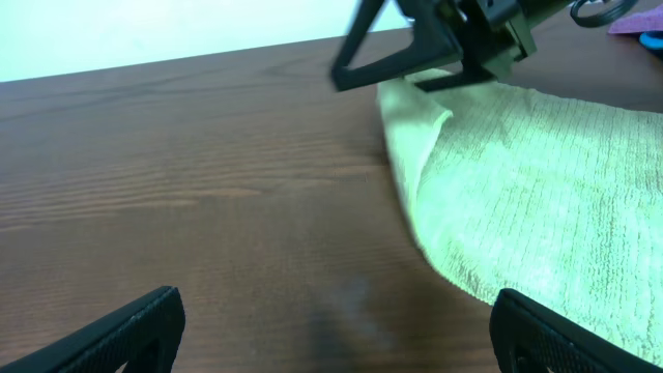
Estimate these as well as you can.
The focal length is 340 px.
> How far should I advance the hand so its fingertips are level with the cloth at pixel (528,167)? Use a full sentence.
The along-axis distance from the fingertips to the cloth at pixel (528,167) works out to 22.1 centimetres.
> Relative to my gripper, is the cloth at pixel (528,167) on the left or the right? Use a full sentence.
With the gripper as reference, the cloth at pixel (528,167) sits to the right.
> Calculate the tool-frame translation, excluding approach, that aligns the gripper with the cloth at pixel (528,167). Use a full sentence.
Aligning the claw with the cloth at pixel (528,167) in the tool frame takes 18.3 centimetres right and 5.0 centimetres down.
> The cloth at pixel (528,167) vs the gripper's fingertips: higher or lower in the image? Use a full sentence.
In the image, the cloth at pixel (528,167) appears higher than the gripper's fingertips.
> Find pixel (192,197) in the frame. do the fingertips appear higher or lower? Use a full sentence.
The fingertips are lower in the frame.
